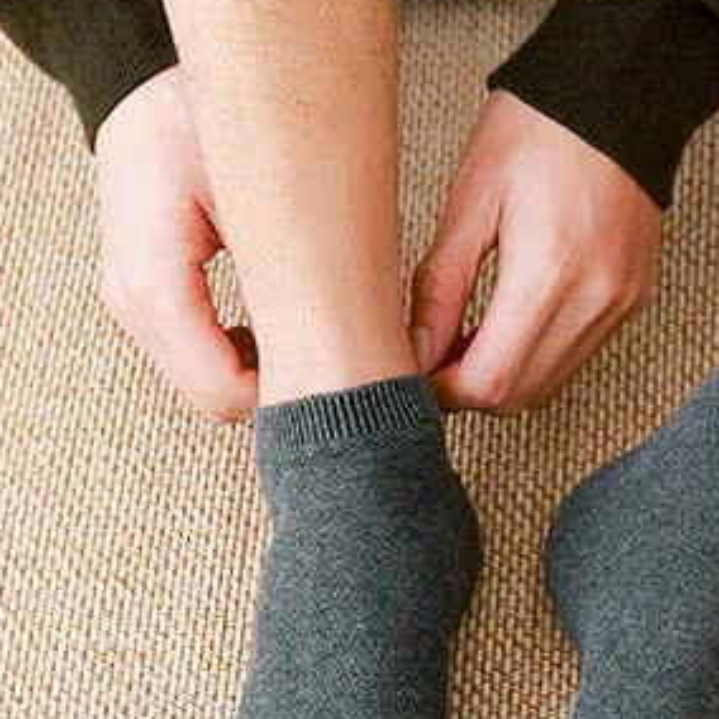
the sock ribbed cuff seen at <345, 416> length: 73 millimetres.
